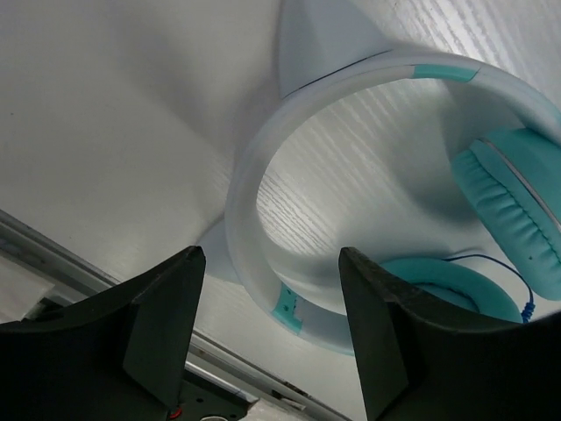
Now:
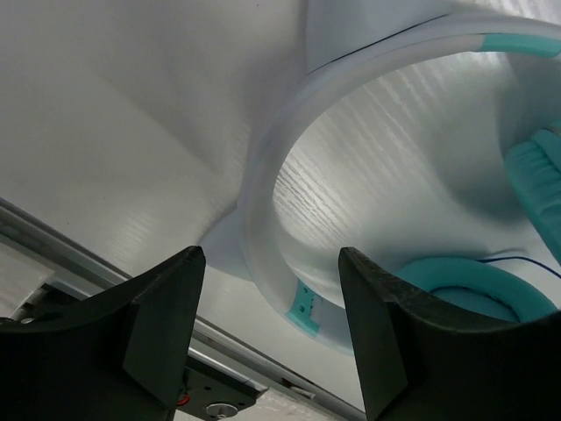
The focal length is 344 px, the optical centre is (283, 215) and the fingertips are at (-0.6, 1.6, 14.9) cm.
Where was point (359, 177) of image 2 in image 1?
[331, 187]
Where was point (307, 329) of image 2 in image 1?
[291, 326]
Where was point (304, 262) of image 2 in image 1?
[286, 267]
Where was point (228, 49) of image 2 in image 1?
[215, 81]
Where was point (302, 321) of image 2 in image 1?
[286, 319]
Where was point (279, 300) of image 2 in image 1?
[265, 300]
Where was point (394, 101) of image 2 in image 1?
[355, 120]
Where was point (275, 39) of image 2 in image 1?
[253, 72]
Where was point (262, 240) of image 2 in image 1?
[248, 243]
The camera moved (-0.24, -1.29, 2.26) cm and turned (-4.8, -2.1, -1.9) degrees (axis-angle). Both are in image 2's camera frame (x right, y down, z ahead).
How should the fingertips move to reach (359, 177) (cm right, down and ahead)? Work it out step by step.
Same point in image 1: (331, 187)
Lens distortion: small
Corrected for the turn = (331, 187) rotated by (4.8, 2.1, 1.9) degrees = (346, 159)
Disparity in y = 159 - 177 = -18 px
Pixels from centre = 159 - 215 = -56 px
Depth = (focal length · move down - pixels from centre · move ahead) / disparity = (344 · (-1.29) - (-56) · 2.26) / (-18) = (-443.76 - (-126.56)) / (-18) = -317.2 / (-18) = 17.6 cm
Right of the camera = (x - centre x) · depth / focal length = (359 - 283) · 17.6 / 344 = 3.9 cm
Down from the camera = (y - centre y) · depth / focal length = (177 - 215) · 17.6 / 344 = -1.9 cm
Offset = (right, down, depth) - fingertips = (3.9, -1.9, 17.6) - (-0.6, 1.6, 14.9) = (4.5, -3.5, 2.7) cm
Would the fingertips close on that exact spot? no
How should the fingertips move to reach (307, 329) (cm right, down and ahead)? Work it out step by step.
Same point in image 1: (291, 326)
Lens distortion: small
Corrected for the turn = (291, 326) rotated by (4.8, 2.1, 1.9) degrees = (300, 295)
Disparity in y = 295 - 329 = -34 px
Pixels from centre = 295 - 215 = 80 px
Depth = (focal length · move down - pixels from centre · move ahead) / disparity = (344 · (-1.29) - 80 · 2.26) / (-34) = (-443.76 - 180.8) / (-34) = -624.56 / (-34) = 18.4 cm
Right of the camera = (x - centre x) · depth / focal length = (307 - 283) · 18.4 / 344 = 1.3 cm
Down from the camera = (y - centre y) · depth / focal length = (329 - 215) · 18.4 / 344 = 6.1 cm
Offset = (right, down, depth) - fingertips = (1.3, 6.1, 18.4) - (-0.6, 1.6, 14.9) = (1.9, 4.5, 3.5) cm
Would the fingertips close on that exact spot? no
